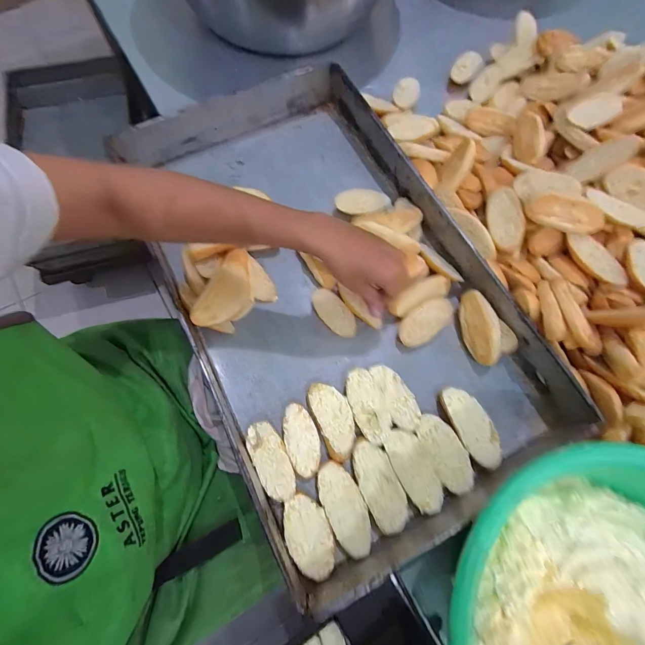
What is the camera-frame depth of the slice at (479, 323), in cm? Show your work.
Edges: (473, 289), (487, 366)
Physical span parallel to the image plane ≈ 10.1 cm
Apparent span = √((487 − 473)² + (366 − 289)²) = 78 px
Focal length ≈ 330 px
Distance from the camera = focal length × physical span ÷ apparent span = 330 × 10.1 ÷ 78 = 42.7 cm
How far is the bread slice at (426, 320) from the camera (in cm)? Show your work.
Edges: (400, 341), (451, 303)
Physical span parallel to the image plane ≈ 8.5 cm
Apparent span = √((451 − 400)² + (341 − 303)²) = 64 px
Distance from the camera = focal length × physical span ÷ apparent span = 330 × 8.5 ÷ 64 = 43.8 cm
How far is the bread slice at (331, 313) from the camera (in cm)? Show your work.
Edges: (314, 290), (353, 336)
Physical span parallel to the image plane ≈ 8.0 cm
Apparent span = √((353 − 314)² + (336 − 290)²) = 60 px
Distance from the camera = focal length × physical span ÷ apparent span = 330 × 8.0 ÷ 60 = 44.0 cm
